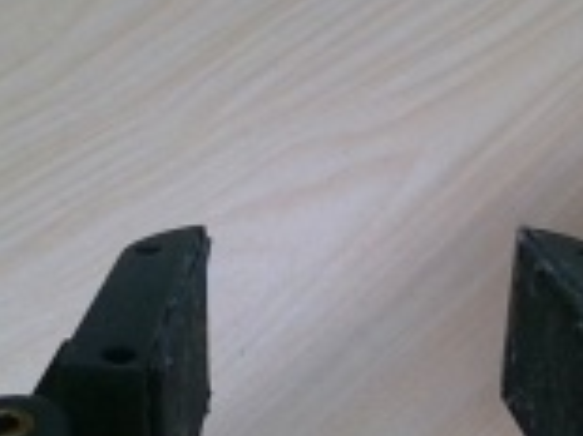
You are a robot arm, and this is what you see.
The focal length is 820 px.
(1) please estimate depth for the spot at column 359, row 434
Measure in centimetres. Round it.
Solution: The camera is 22 centimetres from the spot at column 359, row 434.
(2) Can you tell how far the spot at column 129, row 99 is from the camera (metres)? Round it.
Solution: The depth is 0.29 metres.
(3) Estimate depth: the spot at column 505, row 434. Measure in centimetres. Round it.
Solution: The depth is 22 centimetres.
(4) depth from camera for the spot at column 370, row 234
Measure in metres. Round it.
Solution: The spot at column 370, row 234 sits about 0.26 metres away.
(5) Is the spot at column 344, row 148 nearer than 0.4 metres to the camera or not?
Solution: yes
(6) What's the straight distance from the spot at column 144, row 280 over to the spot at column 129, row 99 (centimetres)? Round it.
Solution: That's roughly 20 centimetres.
